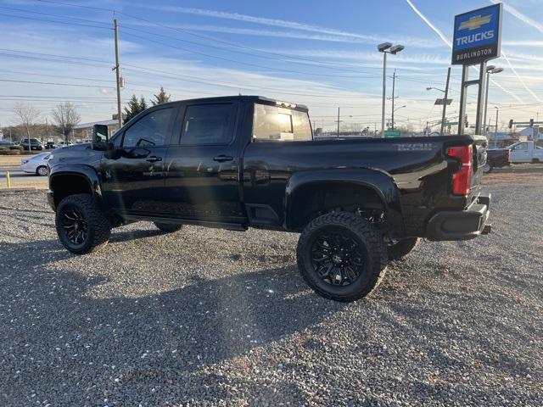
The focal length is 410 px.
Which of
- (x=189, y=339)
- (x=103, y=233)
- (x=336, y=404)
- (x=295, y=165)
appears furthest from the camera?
(x=103, y=233)

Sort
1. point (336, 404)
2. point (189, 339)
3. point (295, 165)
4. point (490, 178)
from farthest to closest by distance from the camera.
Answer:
1. point (490, 178)
2. point (295, 165)
3. point (189, 339)
4. point (336, 404)

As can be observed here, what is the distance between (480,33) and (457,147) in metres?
14.5

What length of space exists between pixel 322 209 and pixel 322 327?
4.49 ft

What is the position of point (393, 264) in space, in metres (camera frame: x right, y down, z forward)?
(1.51, 0.75, 5.08)

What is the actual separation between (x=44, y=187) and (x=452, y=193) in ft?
44.1

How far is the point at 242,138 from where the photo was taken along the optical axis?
4.42 meters

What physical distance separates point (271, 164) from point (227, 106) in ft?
3.24

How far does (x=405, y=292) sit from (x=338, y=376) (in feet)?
5.68

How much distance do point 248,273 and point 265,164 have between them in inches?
53.1

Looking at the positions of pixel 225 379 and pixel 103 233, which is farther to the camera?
pixel 103 233

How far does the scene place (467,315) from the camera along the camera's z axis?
3.57 metres

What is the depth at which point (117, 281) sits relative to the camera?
14.7 ft

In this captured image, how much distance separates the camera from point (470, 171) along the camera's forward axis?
3.54m

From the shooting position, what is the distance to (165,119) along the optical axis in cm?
501

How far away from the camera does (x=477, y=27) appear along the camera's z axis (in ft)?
50.0

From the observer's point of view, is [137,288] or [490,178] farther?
[490,178]

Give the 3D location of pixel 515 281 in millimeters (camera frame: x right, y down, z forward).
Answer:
(2653, 844, 4441)

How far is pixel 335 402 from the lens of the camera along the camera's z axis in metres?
2.41

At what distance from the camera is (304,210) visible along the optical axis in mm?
4309

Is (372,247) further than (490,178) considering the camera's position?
No

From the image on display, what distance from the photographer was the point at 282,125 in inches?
202

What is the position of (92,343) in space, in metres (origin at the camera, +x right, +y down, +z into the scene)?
(-1.37, 1.08, 3.13)
